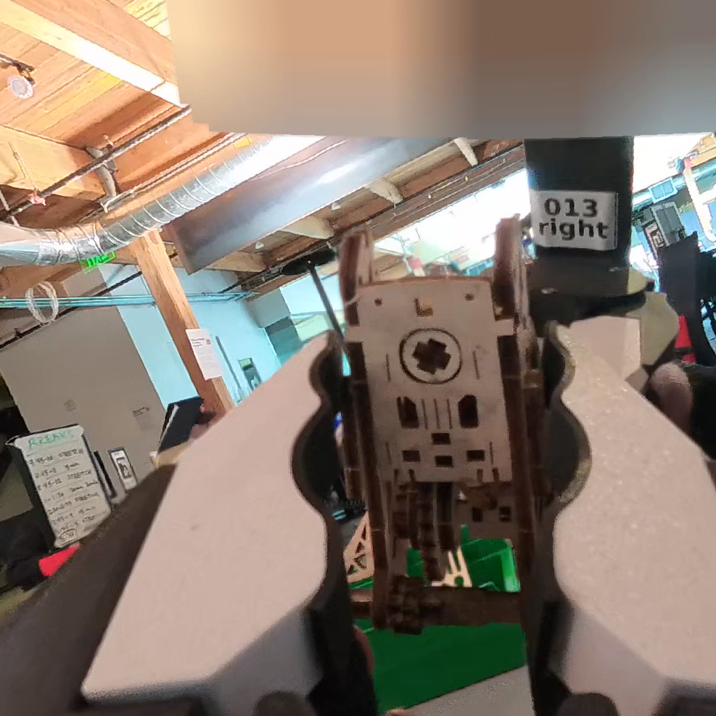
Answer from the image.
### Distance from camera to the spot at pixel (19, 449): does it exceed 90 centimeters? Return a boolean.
True

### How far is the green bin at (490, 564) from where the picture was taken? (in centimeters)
63.1

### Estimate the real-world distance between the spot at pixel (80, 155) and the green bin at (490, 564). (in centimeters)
513.4

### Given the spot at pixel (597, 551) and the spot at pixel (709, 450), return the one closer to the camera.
spot at pixel (597, 551)

